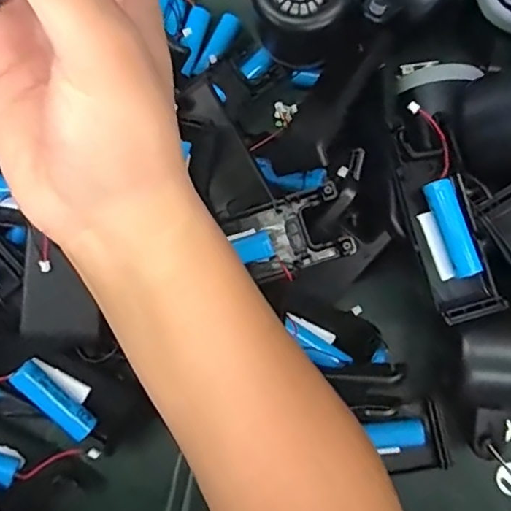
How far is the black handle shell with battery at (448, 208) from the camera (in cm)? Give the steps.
Edge pixels: (431, 61), (456, 325)
Real span ≈ 13.8 cm
Apparent span = √((456 − 431)² + (325 − 61)²) = 265 px
Focal length ≈ 550 px
Distance = focal length × real span / apparent span = 550 × 13.8 / 265 = 28.6 cm
